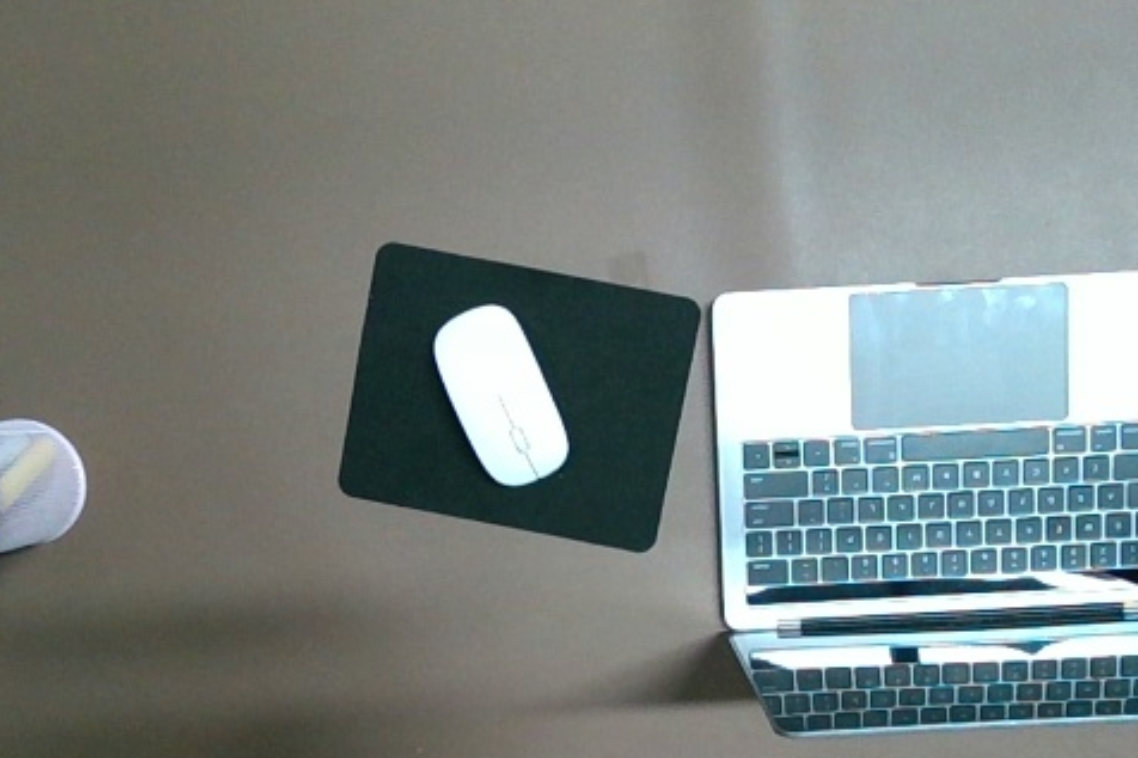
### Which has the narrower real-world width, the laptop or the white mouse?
the white mouse

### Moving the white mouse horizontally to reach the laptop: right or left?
right

